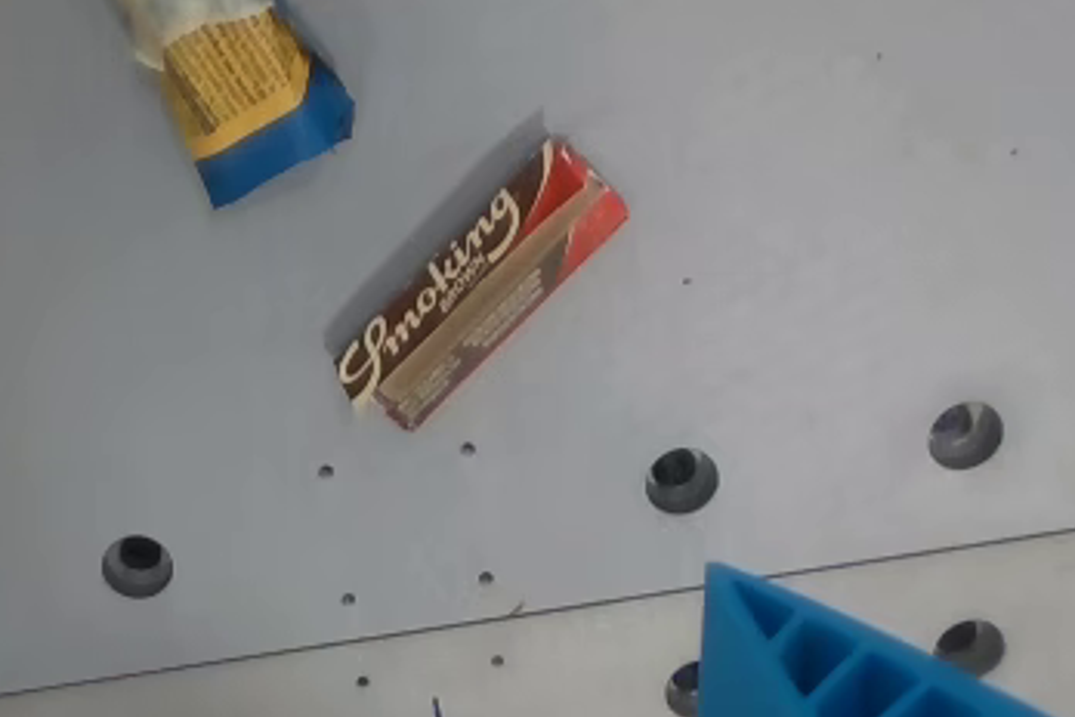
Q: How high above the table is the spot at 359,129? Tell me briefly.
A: Relative to the table, the height of the spot at 359,129 is 0.0 cm.
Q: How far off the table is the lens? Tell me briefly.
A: The camera is 43.9 cm above the table.
